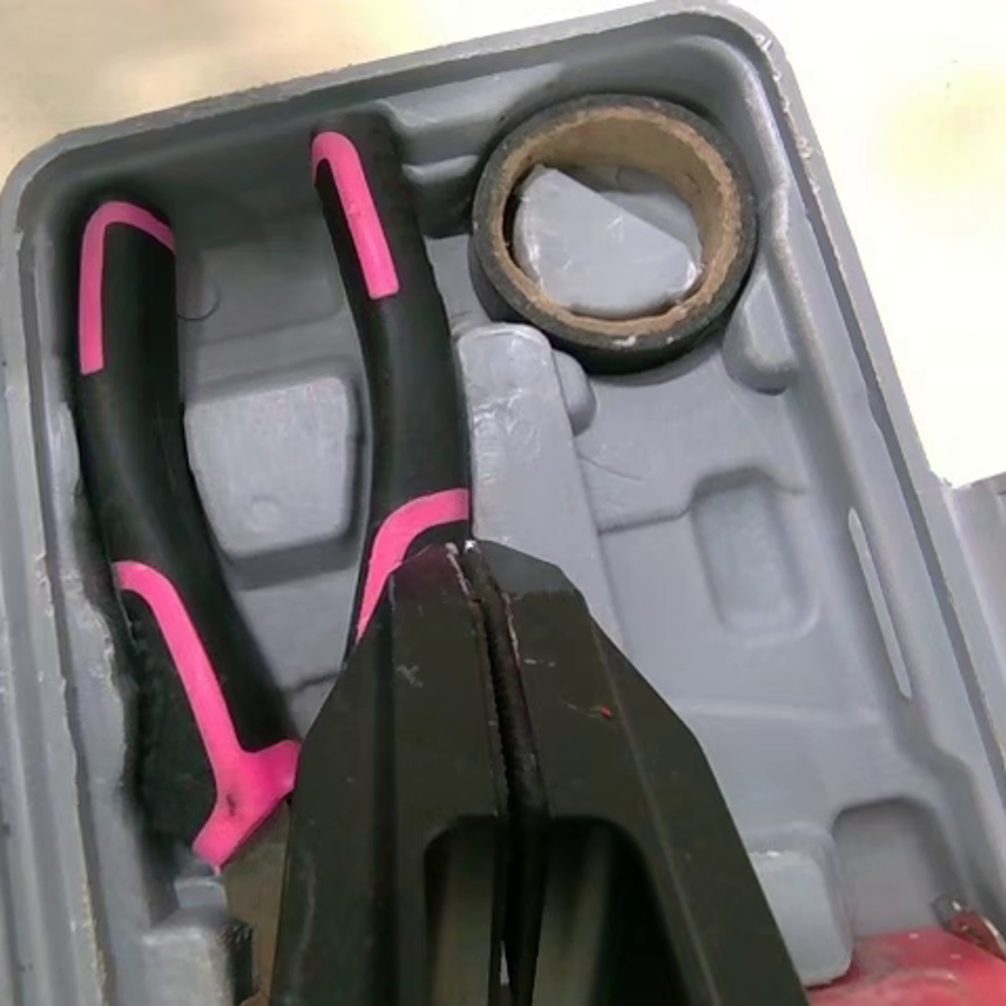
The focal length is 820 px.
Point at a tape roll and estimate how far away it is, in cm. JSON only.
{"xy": [657, 137], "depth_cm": 12.3}
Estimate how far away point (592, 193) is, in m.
0.124
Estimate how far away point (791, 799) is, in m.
0.108
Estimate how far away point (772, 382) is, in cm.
11.8
